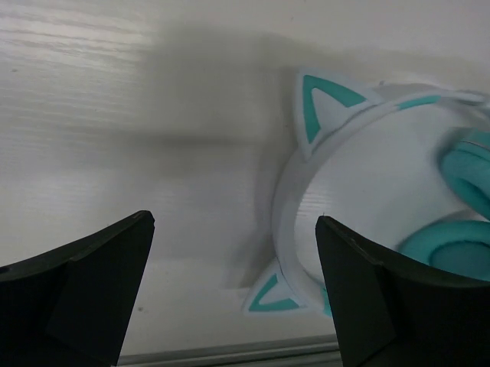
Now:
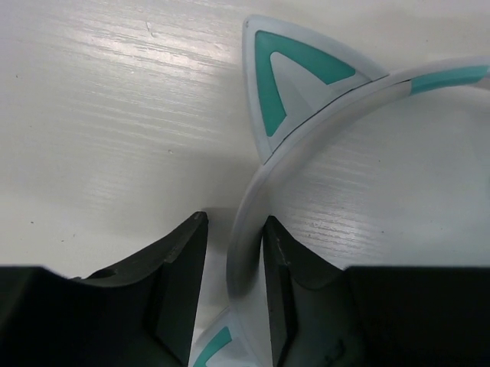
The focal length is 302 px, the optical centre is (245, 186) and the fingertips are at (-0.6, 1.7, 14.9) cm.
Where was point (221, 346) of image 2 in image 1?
[270, 287]
